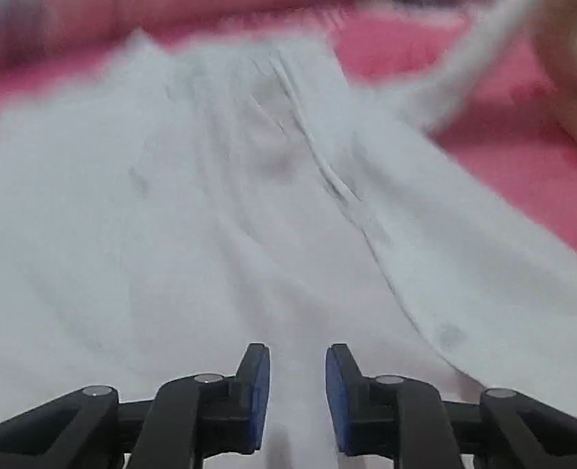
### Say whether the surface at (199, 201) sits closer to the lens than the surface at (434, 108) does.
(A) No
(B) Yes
(B) Yes

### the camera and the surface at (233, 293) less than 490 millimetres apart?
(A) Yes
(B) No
(A) Yes

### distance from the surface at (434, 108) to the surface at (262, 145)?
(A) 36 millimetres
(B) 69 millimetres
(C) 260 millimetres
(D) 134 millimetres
(D) 134 millimetres

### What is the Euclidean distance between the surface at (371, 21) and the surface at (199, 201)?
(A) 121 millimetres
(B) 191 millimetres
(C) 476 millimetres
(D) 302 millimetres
(C) 476 millimetres

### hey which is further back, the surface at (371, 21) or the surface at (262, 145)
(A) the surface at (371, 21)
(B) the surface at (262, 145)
(A) the surface at (371, 21)

